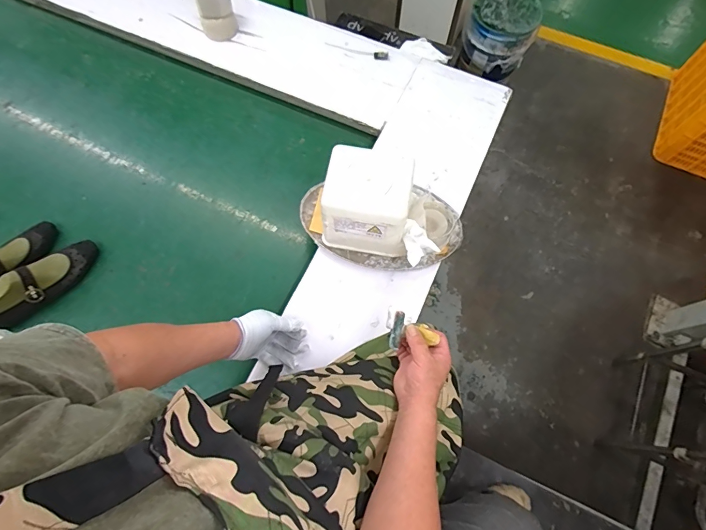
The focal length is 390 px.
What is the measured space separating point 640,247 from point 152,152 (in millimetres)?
1832

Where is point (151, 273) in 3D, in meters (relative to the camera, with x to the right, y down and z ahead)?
(-0.442, 0.020, 0.854)

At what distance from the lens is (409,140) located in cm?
90.8

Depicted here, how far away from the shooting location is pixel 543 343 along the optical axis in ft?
4.915

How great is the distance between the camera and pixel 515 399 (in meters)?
1.418

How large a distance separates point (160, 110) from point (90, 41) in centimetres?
36.3

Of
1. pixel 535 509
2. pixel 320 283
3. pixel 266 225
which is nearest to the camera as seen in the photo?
pixel 320 283

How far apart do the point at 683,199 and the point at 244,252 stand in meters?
1.941

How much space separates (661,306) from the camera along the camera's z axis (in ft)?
5.009

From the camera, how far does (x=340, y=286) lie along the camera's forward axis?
0.782 meters

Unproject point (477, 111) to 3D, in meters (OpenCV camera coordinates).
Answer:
(0.298, -0.368, 0.933)

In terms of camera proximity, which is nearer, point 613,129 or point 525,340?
point 525,340

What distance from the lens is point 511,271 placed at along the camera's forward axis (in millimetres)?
1602

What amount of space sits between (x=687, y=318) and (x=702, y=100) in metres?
0.923

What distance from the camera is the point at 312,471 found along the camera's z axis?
1.577ft

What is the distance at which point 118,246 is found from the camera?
2.919 ft

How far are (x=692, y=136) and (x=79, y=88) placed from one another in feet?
7.320

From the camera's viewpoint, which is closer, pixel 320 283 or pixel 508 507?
pixel 508 507

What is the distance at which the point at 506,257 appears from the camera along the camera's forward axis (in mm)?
1621

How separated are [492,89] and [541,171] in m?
0.949

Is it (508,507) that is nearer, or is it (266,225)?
(508,507)

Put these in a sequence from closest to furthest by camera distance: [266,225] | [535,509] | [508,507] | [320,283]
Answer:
[508,507]
[320,283]
[266,225]
[535,509]

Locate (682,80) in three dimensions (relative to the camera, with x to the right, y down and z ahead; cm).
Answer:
(155.5, -87.1, 183.7)
